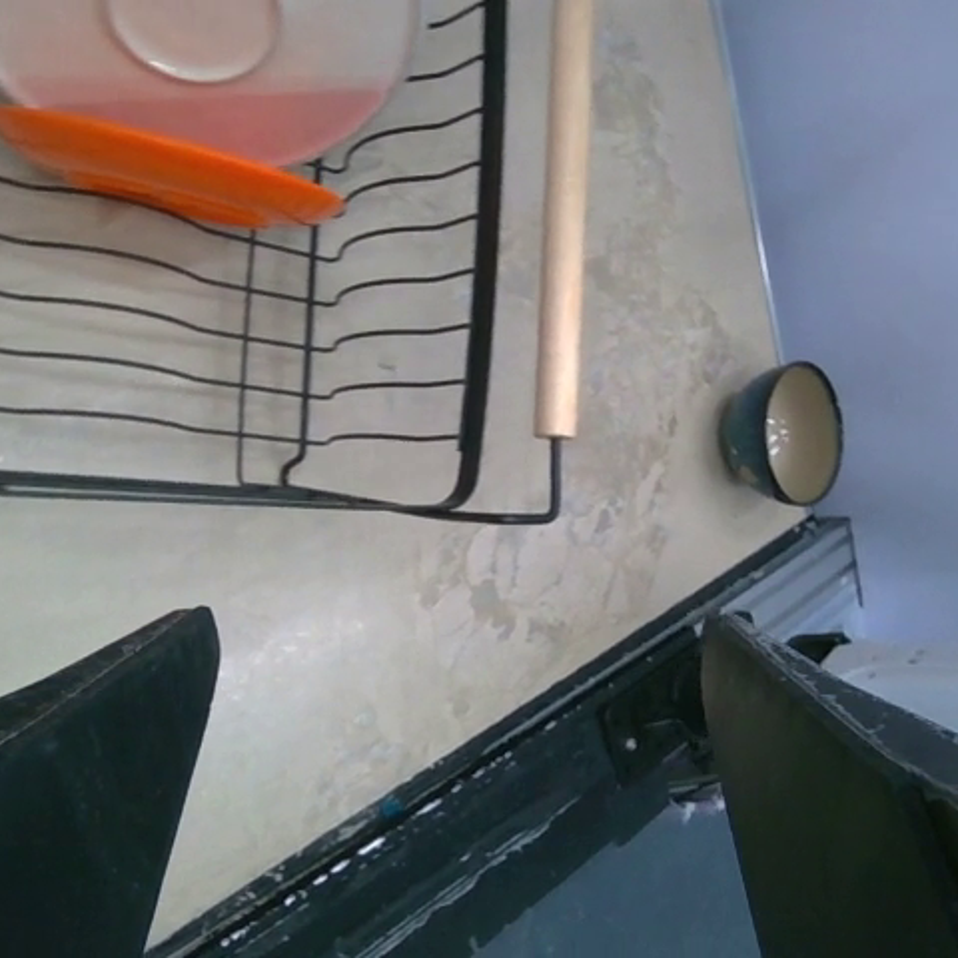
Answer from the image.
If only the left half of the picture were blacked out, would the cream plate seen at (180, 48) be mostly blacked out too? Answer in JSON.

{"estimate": "yes"}

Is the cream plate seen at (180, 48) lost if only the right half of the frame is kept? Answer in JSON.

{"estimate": "yes"}

